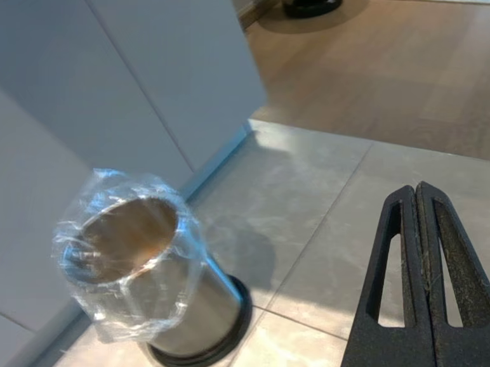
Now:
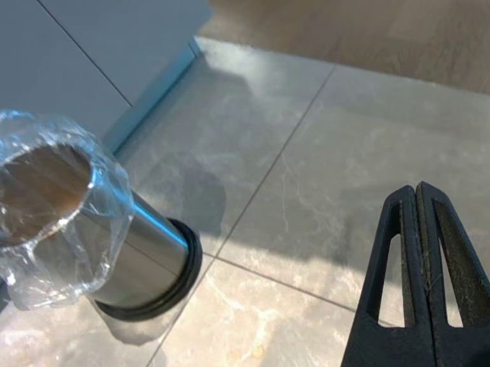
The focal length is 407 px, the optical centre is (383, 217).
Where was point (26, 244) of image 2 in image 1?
[120, 281]
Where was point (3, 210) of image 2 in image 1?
[95, 254]
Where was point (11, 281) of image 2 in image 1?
[98, 317]
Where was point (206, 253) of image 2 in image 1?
[256, 306]
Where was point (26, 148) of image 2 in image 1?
[120, 201]
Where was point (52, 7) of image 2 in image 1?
[149, 91]
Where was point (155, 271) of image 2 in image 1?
[212, 320]
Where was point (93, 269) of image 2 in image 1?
[169, 308]
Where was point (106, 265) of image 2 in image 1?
[180, 304]
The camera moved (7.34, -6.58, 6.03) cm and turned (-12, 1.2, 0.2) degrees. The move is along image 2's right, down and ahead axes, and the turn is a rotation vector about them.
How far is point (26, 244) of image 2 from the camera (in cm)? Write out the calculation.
Same point in image 1: (120, 281)
Lens distortion: too large to triangulate
Depth by eye ≈ 53.4 cm
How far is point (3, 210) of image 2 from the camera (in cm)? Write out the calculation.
Same point in image 1: (95, 254)
Lens distortion: too large to triangulate
Depth by eye ≈ 62.1 cm
